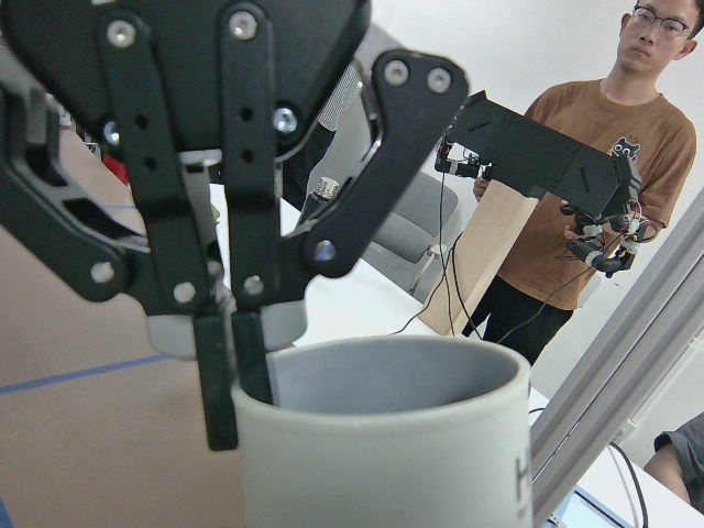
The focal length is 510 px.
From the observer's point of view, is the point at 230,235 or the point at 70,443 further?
the point at 70,443

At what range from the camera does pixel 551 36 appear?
7.657 ft

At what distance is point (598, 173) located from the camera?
1.037 meters

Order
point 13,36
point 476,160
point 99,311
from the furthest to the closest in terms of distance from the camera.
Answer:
1. point 476,160
2. point 99,311
3. point 13,36

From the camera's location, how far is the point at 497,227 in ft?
3.887

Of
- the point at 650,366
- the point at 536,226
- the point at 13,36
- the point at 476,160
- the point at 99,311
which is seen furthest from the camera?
the point at 536,226

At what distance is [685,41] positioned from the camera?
4.604 ft

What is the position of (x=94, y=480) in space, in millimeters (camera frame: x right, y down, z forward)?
(-230, 193, 449)

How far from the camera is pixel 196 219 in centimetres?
12.7

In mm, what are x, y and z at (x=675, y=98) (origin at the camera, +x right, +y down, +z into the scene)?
(1296, -658, 2035)

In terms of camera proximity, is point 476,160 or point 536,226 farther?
point 536,226

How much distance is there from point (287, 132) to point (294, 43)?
21 millimetres

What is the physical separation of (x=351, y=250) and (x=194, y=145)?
4.7cm

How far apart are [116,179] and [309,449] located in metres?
1.065

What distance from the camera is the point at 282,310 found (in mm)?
139

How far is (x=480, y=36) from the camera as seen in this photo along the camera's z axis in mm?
2515

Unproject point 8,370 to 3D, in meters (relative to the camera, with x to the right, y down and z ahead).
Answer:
(-0.351, 0.110, 0.515)

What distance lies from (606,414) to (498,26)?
7.910 ft

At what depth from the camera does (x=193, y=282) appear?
129mm

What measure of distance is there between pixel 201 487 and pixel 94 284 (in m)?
0.426

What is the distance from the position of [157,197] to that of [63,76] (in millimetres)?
34

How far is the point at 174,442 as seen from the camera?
1.710 ft

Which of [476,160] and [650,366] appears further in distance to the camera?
[476,160]
